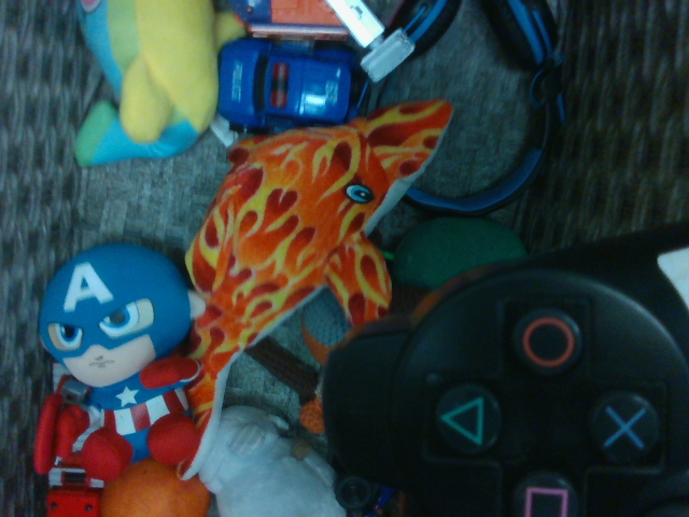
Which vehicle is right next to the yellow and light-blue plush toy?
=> a blue toy car
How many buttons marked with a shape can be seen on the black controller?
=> There are four buttons marked with shapes.
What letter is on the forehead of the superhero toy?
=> It has a white letter A on its forehead.
how far is it the surface at (437, 180) to the Captain America doll at (102, 357)
I need it in m.
=> Close to 0.235 m.
